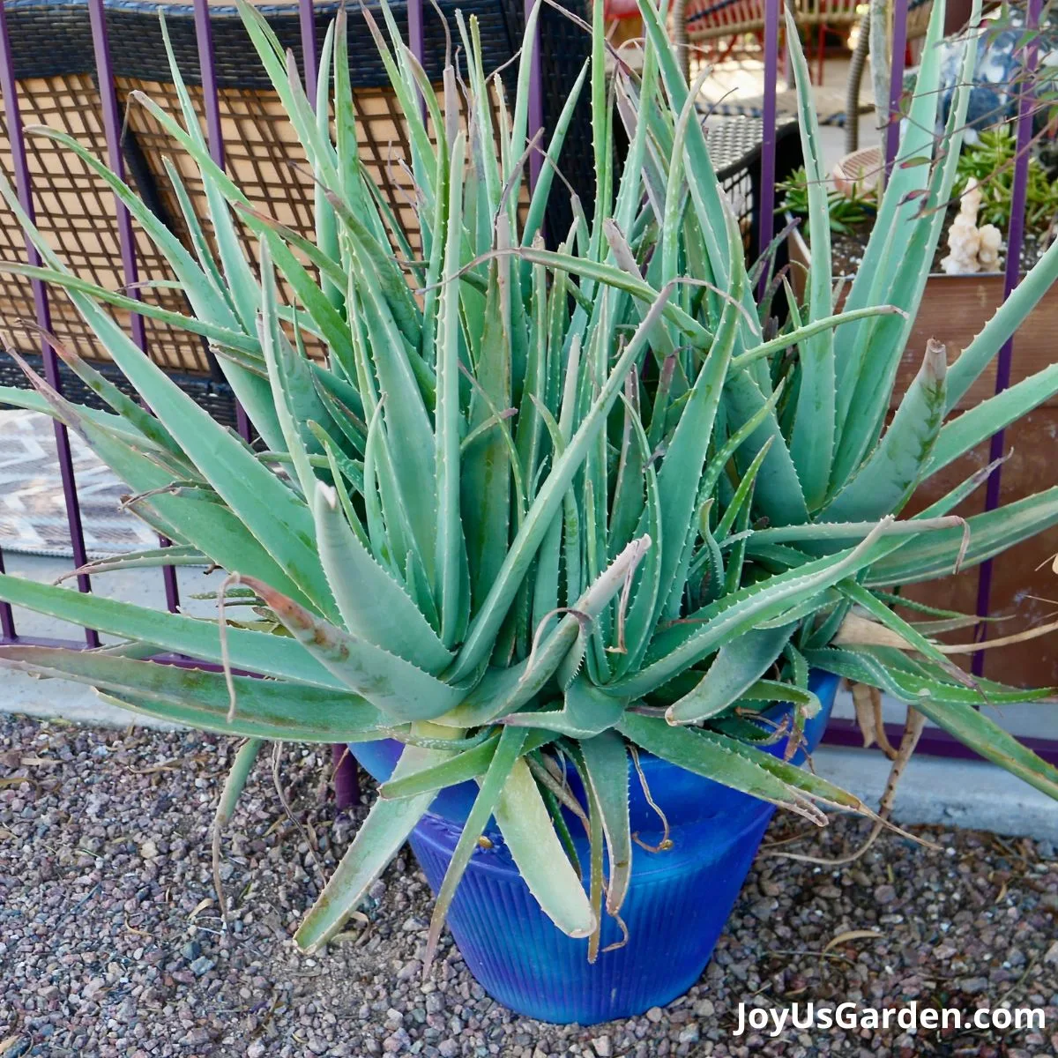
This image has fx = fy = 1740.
Find the true width of the white coral decoration near <972, 238>. [m] Return JSON.
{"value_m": 0.07}
Need to know how long the white coral decoration near <972, 238> is before moving on. [m] Return JSON.
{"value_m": 0.12}
The length of the aloe leaf near <450, 428> is what? [m] Return JSON.
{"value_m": 0.42}
